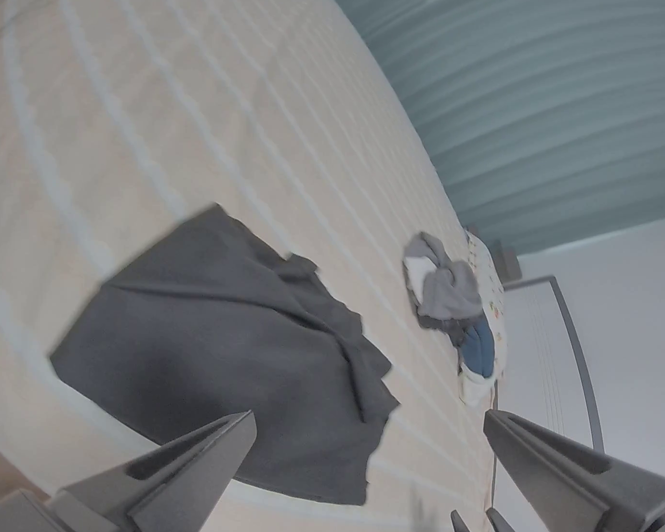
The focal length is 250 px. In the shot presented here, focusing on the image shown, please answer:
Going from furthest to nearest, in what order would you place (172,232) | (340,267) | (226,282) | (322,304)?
(340,267), (322,304), (226,282), (172,232)

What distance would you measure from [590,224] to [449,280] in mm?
1653

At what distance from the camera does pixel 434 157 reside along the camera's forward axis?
54.83 inches

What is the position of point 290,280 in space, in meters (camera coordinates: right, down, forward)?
(-0.041, 0.013, 0.245)

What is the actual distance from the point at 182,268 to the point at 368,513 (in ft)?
1.16

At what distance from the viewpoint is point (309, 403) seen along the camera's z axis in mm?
217

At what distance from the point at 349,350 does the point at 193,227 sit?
0.20 metres

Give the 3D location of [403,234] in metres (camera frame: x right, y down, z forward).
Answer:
(0.157, -0.073, 0.550)

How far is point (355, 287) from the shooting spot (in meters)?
0.35

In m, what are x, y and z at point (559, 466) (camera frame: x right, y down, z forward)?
(0.056, 0.050, 0.034)

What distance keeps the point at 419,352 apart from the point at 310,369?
0.995 feet

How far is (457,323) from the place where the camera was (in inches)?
22.20

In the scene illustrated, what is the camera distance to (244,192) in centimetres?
25.5

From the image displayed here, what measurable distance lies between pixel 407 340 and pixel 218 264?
35.3 centimetres

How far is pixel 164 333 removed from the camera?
15.4 cm

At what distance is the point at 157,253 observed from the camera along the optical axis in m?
0.17

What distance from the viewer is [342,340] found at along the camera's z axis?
279mm

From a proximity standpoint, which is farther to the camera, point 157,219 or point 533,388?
point 533,388

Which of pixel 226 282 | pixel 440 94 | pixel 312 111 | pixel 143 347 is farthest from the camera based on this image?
pixel 440 94

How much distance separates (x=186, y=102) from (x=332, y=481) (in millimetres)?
419

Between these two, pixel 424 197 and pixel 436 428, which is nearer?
pixel 436 428

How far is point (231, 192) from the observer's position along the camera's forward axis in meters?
0.24

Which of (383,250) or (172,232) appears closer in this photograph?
(172,232)
